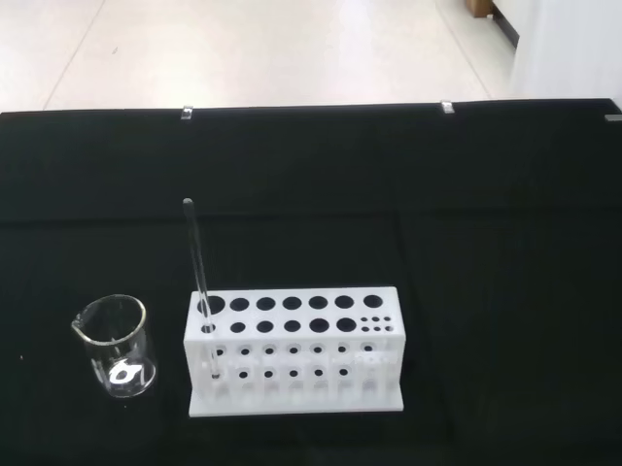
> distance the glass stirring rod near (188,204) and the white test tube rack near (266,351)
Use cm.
20.0
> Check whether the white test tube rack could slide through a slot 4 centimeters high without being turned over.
no
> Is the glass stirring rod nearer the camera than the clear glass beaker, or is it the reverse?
glass stirring rod
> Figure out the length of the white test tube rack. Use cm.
22.6
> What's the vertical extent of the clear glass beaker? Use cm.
9.7
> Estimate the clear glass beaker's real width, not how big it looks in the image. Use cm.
6.2
